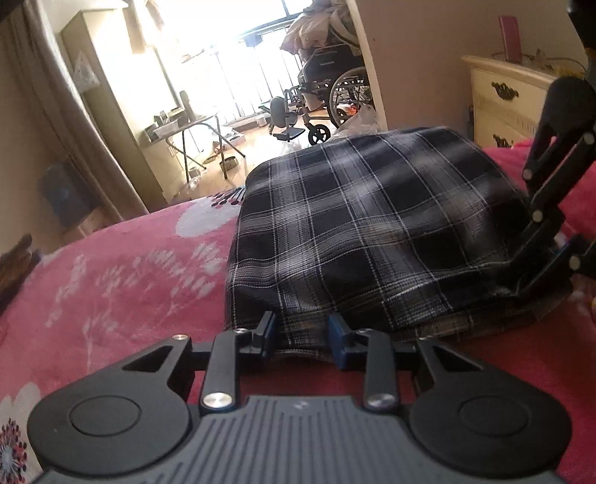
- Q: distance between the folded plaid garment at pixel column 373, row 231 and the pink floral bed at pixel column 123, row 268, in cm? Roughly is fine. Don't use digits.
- twenty-nine centimetres
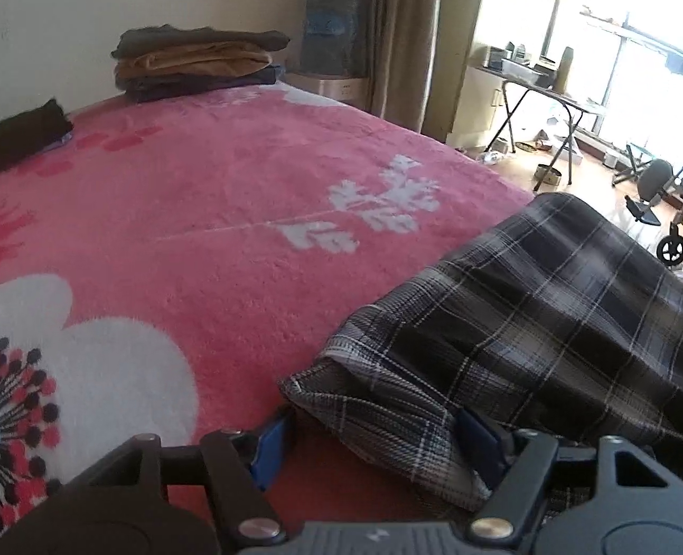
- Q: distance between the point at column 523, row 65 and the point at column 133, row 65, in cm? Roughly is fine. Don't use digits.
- one hundred sixty-one centimetres
